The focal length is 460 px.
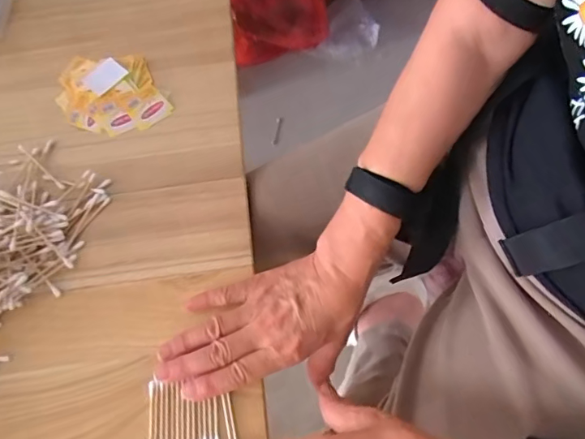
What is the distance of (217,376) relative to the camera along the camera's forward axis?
390 mm

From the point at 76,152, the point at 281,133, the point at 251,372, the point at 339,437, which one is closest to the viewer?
the point at 339,437

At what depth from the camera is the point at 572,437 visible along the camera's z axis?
34.3 centimetres

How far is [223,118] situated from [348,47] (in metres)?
0.751

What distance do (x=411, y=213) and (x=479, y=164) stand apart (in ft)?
0.223

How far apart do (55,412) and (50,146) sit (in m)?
0.260

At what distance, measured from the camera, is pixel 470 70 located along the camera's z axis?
324 mm

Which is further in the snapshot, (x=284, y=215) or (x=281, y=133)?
(x=281, y=133)

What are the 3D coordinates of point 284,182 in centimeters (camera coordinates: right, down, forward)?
(-0.8, -4.0, 48.6)

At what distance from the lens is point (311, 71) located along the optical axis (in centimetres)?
111.9

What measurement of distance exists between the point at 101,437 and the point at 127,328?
86mm

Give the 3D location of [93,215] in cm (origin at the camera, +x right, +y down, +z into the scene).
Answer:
(-19.5, -0.5, 46.7)

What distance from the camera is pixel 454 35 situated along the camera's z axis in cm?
31.1

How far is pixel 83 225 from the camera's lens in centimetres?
46.3

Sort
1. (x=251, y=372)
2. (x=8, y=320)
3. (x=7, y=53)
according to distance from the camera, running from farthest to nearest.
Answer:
(x=7, y=53) → (x=8, y=320) → (x=251, y=372)

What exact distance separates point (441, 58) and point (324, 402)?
283 millimetres

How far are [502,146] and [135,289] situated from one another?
1.119 feet

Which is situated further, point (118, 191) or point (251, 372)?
point (118, 191)

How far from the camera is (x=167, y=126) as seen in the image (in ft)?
1.645

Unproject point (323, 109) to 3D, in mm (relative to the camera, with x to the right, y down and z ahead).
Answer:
(76, -268, 1112)

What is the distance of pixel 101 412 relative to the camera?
0.400 m

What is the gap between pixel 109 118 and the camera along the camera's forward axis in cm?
50.5

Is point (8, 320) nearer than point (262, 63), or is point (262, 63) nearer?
point (8, 320)
